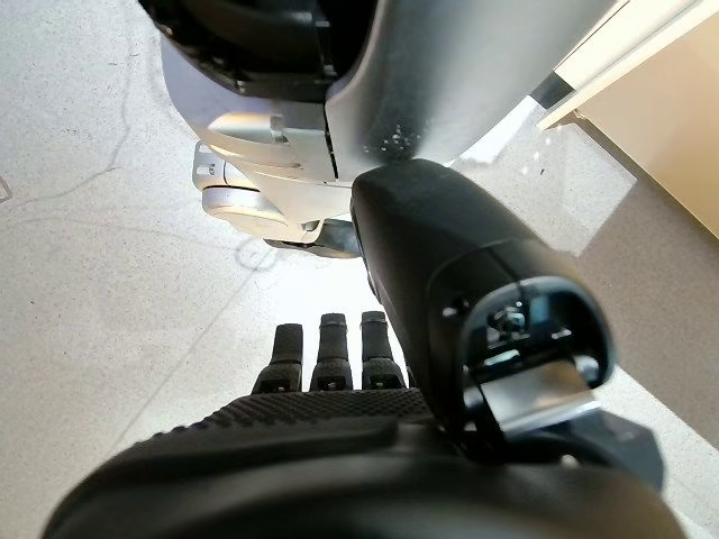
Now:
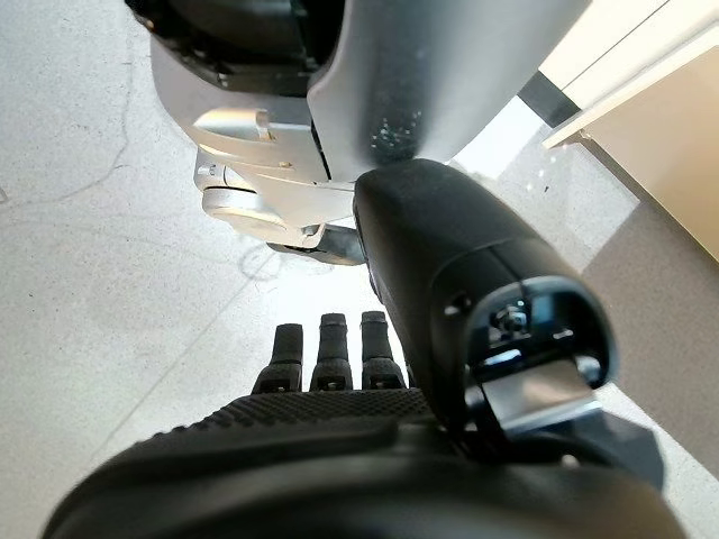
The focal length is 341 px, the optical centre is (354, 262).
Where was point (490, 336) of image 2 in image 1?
on the gripper
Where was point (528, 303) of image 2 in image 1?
on the gripper
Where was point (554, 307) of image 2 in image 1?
on the gripper
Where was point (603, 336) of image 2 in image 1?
on the gripper
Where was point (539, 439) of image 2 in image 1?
on the gripper
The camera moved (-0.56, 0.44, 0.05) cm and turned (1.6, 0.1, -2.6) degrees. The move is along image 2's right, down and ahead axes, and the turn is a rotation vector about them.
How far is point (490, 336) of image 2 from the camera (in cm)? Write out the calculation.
In image 1: it moves with the camera, so can't triangulate
Estimated depth ≈ 4.8 cm
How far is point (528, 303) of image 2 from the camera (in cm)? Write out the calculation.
In image 1: it moves with the camera, so can't triangulate
Estimated depth ≈ 4.6 cm
